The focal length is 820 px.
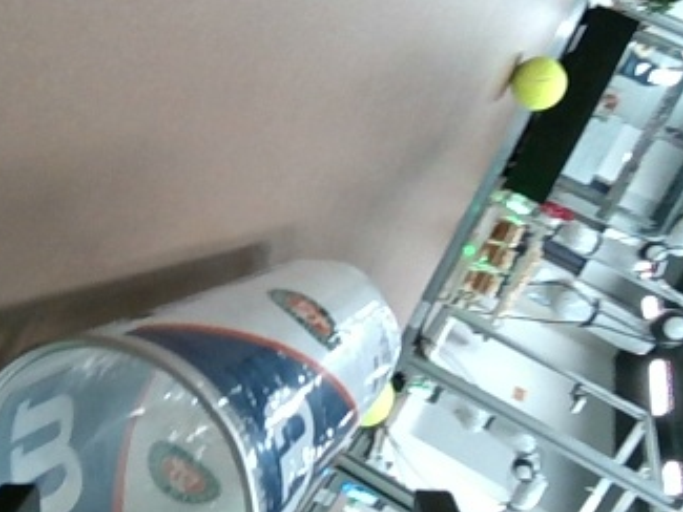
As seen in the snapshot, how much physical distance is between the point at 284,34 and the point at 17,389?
13.5 centimetres

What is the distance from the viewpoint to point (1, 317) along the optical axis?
0.177 m

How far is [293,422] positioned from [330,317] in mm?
74

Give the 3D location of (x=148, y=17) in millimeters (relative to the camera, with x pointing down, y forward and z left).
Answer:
(-52, 173, 42)

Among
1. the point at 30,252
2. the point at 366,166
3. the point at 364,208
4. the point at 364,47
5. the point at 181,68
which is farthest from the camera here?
the point at 364,208

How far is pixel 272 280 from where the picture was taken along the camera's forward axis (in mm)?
285

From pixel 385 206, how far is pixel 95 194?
1.475 feet

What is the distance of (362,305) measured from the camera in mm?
323

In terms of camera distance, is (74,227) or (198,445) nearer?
(74,227)

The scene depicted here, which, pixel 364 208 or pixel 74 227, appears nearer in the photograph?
pixel 74 227

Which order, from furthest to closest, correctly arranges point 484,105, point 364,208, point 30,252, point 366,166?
point 484,105 → point 364,208 → point 366,166 → point 30,252

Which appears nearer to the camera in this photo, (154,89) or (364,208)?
(154,89)

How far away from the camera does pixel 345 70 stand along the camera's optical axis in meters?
0.340

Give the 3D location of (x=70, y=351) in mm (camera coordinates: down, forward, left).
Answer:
(22, 185, 63)

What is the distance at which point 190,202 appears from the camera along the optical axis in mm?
251

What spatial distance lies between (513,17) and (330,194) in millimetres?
442

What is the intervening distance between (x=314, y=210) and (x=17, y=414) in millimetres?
236

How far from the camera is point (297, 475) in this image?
0.685ft

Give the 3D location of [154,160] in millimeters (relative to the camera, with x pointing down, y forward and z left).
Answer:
(-25, 212, 49)

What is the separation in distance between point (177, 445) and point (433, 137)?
1.681ft

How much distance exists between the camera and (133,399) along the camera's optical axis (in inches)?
8.21

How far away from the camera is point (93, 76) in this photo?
16.5cm

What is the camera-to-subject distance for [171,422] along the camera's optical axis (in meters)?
0.210
